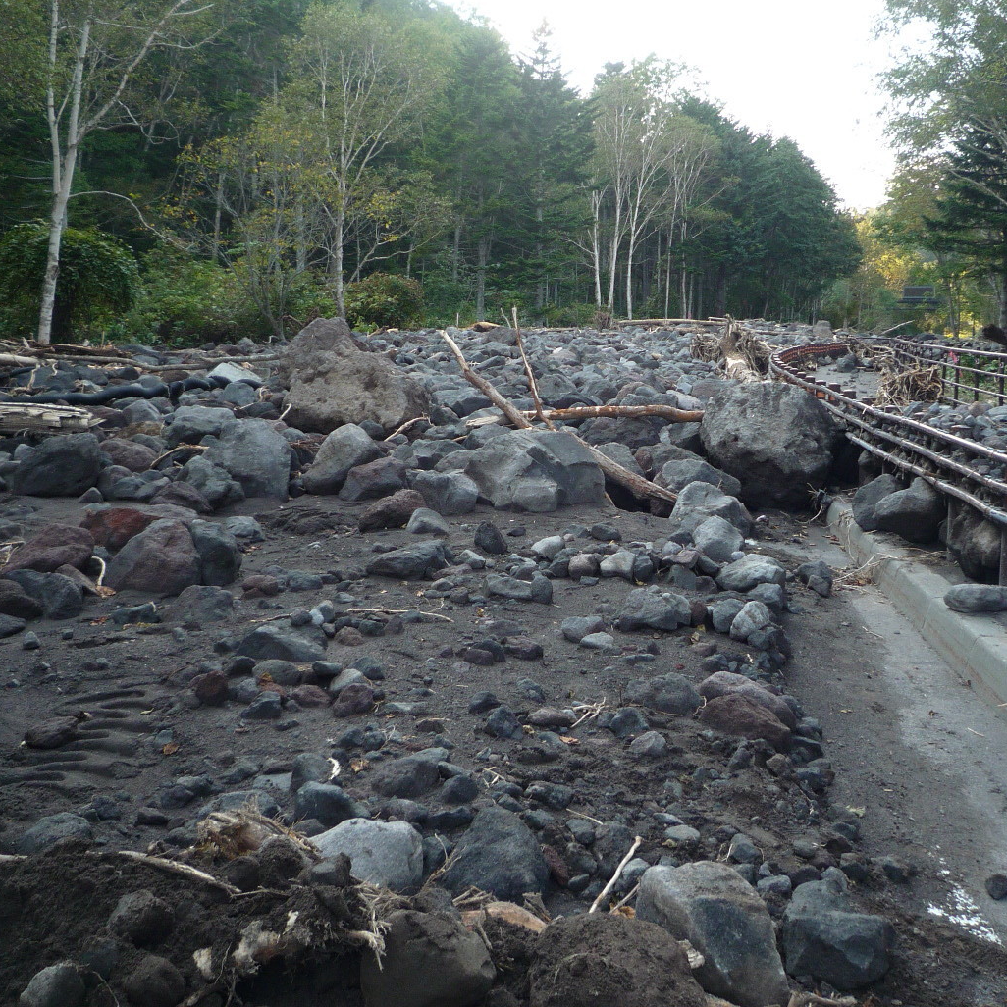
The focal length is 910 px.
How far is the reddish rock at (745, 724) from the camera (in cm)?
301.8
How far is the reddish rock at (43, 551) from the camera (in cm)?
403.5
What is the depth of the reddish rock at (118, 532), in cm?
437.9
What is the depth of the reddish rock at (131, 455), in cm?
603.9
